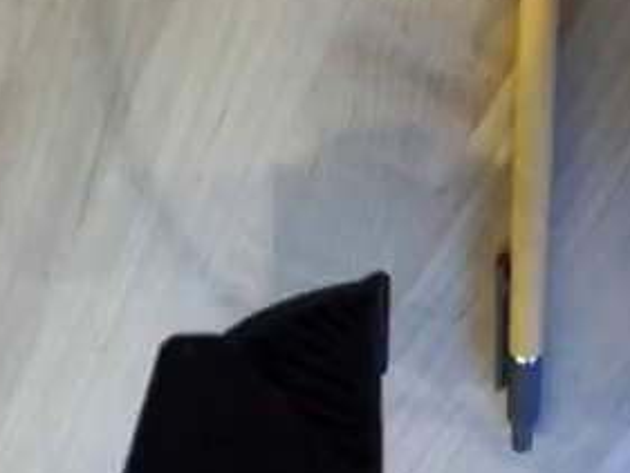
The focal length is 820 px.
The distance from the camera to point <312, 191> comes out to 244 millimeters.
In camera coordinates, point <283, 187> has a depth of 245 millimeters.
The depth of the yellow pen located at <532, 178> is 221 millimeters.
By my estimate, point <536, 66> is 209 millimeters from the camera.
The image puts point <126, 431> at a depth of 289 millimeters.
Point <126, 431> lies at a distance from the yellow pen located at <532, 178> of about 165 millimeters.
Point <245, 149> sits 244 millimeters from the camera.
